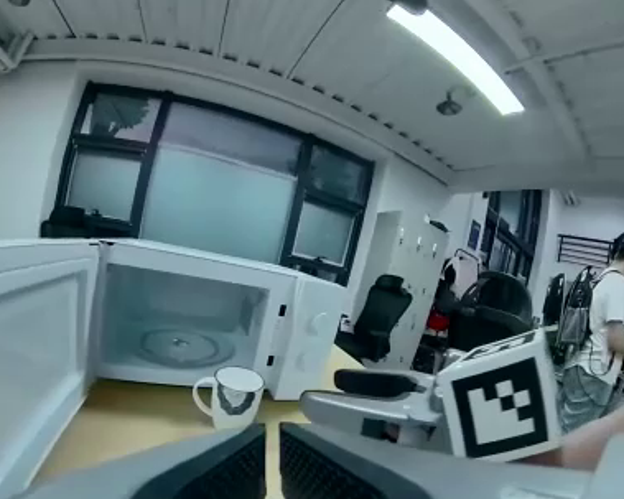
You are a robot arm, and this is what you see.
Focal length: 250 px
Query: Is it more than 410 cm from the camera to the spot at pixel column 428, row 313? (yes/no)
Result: no
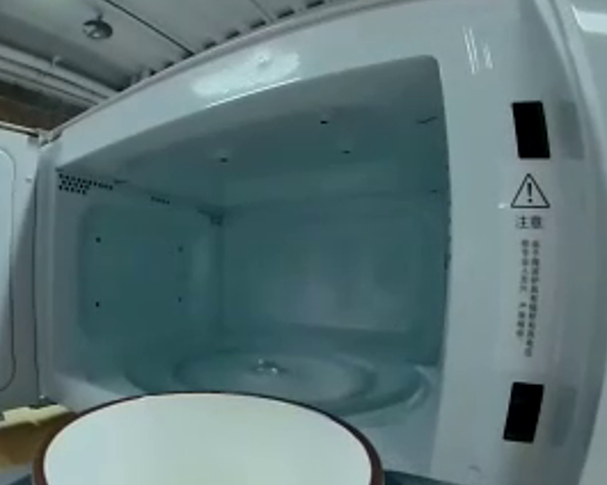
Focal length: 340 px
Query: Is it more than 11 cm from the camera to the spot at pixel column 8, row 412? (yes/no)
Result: yes
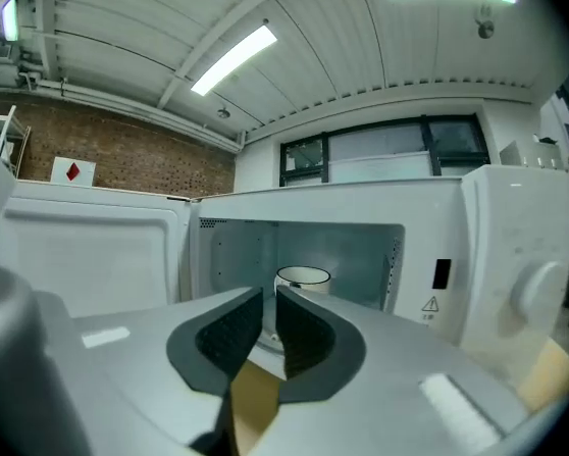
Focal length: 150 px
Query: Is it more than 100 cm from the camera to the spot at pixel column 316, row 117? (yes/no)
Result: yes
